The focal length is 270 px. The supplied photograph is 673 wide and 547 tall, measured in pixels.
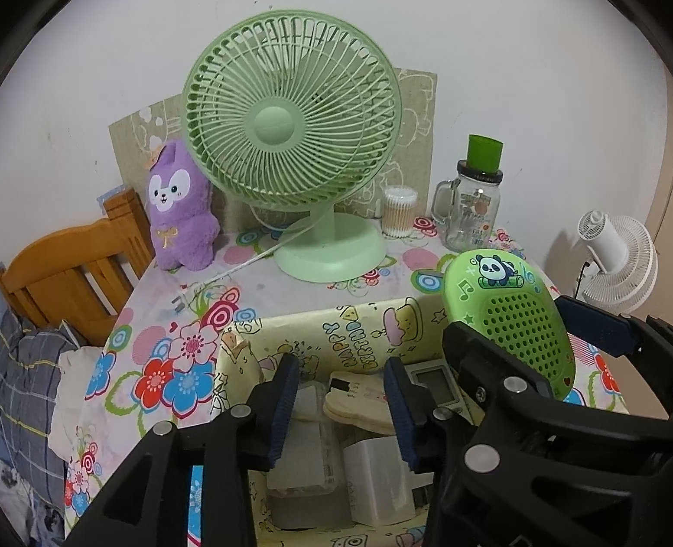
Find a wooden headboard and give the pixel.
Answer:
(66, 276)

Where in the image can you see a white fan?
(616, 262)

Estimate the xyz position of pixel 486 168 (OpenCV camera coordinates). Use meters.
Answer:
(0.208, -0.151, 0.312)

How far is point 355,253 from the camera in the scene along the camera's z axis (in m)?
0.37

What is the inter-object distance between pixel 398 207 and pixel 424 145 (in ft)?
0.46

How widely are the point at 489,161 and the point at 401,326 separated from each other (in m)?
0.28

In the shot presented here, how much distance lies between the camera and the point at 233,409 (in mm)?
74

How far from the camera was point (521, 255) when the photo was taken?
39.3cm

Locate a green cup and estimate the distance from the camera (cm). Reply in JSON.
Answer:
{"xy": [485, 155], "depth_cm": 30.2}

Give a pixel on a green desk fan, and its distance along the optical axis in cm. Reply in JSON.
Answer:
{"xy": [293, 141], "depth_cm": 20.7}

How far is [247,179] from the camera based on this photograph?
242 millimetres

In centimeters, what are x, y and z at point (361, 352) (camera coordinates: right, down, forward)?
(2.0, 6.3, 20.7)

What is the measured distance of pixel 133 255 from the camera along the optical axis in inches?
17.15

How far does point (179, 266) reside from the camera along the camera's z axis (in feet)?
1.34

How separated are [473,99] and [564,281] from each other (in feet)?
2.38

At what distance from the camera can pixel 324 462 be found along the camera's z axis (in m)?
0.14

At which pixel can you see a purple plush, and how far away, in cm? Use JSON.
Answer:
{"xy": [180, 210], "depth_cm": 34.8}

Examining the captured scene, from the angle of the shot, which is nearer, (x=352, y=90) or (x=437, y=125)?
(x=352, y=90)

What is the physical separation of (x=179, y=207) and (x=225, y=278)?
0.441 ft

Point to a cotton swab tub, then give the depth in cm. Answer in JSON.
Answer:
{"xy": [398, 210], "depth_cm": 40.8}

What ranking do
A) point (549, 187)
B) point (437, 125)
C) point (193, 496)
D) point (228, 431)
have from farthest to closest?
point (549, 187) → point (437, 125) → point (193, 496) → point (228, 431)

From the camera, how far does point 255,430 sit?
2.75 inches

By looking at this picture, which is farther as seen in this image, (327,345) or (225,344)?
(327,345)
